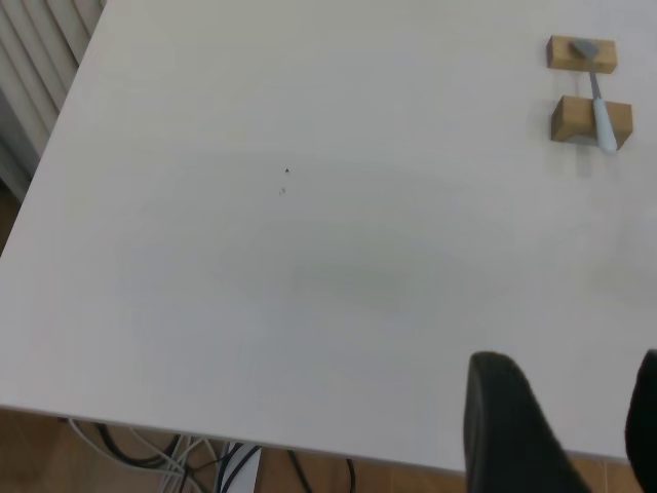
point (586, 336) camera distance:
48 cm
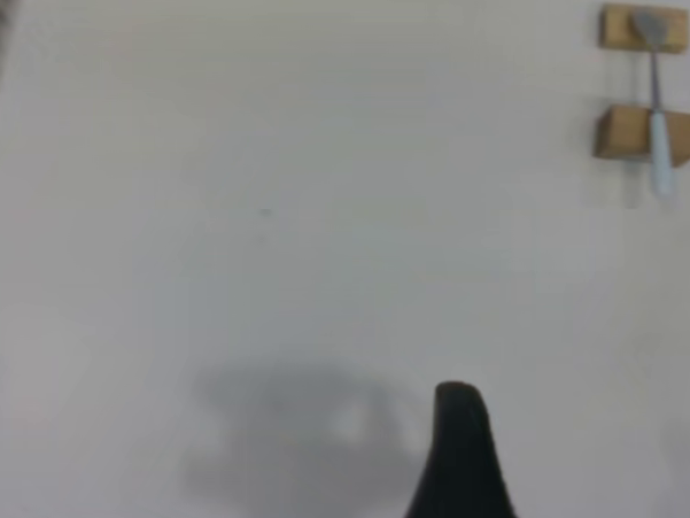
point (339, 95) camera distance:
53 cm
